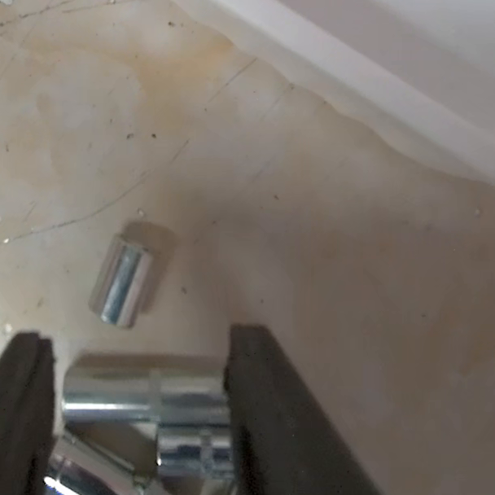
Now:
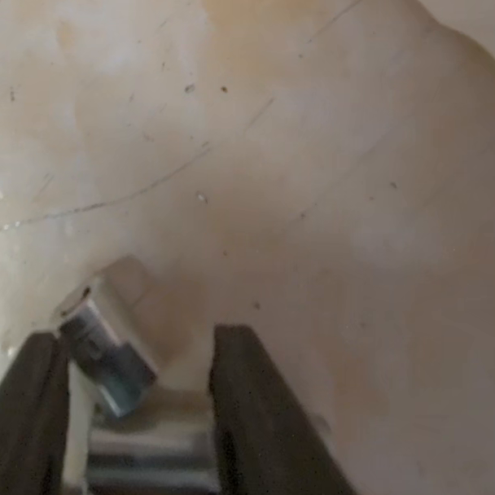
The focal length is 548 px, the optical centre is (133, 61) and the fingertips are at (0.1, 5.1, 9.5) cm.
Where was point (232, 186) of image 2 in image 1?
[162, 204]
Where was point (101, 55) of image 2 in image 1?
[68, 117]
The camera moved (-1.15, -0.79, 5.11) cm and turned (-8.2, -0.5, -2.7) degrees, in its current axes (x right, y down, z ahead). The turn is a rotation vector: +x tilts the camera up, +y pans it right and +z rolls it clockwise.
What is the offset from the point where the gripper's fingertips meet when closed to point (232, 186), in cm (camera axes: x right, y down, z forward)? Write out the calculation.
Match in image 1: (162, 204)
Lens distortion: small
Without the rotation = (162, 204) rotated by (8.2, 0.5, 2.7) degrees = (161, 124)
Parallax in x = 161 − 232 = -71 px
Pixels from centre = 161 − 133 = 28 px
Depth = (focal length × move right − pixels from centre × move ahead) / parallax = (548 × (-1.15) − 28 × 5.11) / (-71) = (-630.2 − 143.08) / (-71) = -773.28 / (-71) = 10.9 cm
Right of the camera ≈ 2.0 cm
Down from the camera ≈ 2.3 cm
From the fingertips = (right, down, depth) − fingertips = (2.0, 2.3, 10.9) − (0.1, 5.1, 9.5) = (1.9, -2.8, 1.4) cm
Is that point where the fingertips would close? no
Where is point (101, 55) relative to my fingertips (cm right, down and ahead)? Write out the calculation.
Match in image 1: (68, 117)
Lens distortion: small
Without the rotation = (68, 117) rotated by (8.2, 0.5, 2.7) degrees = (72, 35)
Parallax in x = 72 − 101 = -29 px
Pixels from centre = 72 − 133 = -61 px
Depth = (focal length × move right − pixels from centre × move ahead) / parallax = (548 × (-1.15) − (-61) × 5.11) / (-29) = (-630.2 − (-311.71)) / (-29) = -318.49 / (-29) = 11.0 cm
Right of the camera = (x − centre x) × depth / focal length = (101 − 133) × 11.0 / 548 = -0.6 cm
Down from the camera = (y − centre y) × depth / focal length = (55 − 61) × 11.0 / 548 = -0.1 cm
From the fingertips = (right, down, depth) − fingertips = (-0.6, -0.1, 11.0) − (0.1, 5.1, 9.5) = (-0.7, -5.2, 1.5) cm
Is that point where the fingertips would close? no
